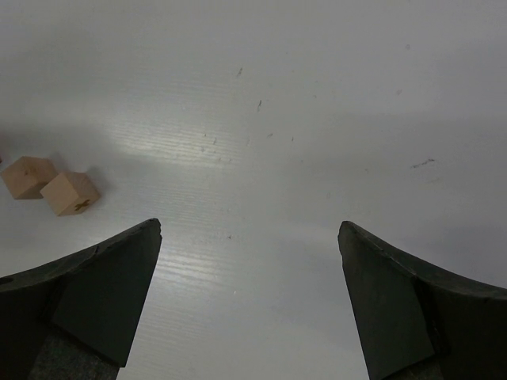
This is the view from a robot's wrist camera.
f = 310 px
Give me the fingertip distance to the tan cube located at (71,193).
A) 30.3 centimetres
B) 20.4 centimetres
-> B)
